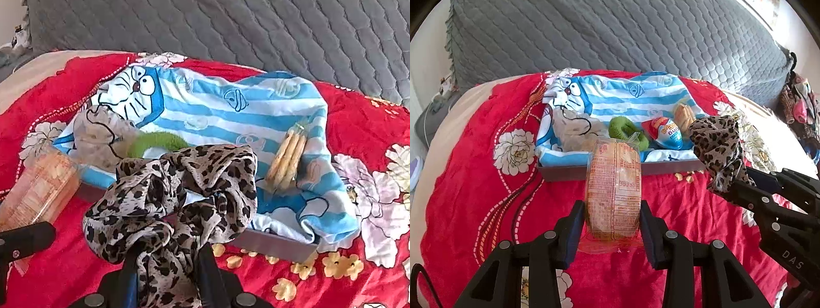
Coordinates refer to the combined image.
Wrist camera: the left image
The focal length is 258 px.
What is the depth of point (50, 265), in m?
0.230
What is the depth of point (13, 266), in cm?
22.8
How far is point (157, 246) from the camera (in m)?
0.102
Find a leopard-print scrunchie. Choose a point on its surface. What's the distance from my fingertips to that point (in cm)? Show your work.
Where the fingertips would meet: at (173, 255), depth ≈ 12.9 cm
Leopard-print scrunchie: at (174, 201), depth ≈ 11.4 cm
Forward = object depth - fingertip depth = 11.4 - 12.9 = -1.5 cm
Right of the fingertips ≈ 0.0 cm
Down from the fingertips ≈ -2.9 cm
Distance = √(forward² + right² + down²) = √((-1.5)² + 0.0² + (-2.9)²) = 3.3 cm
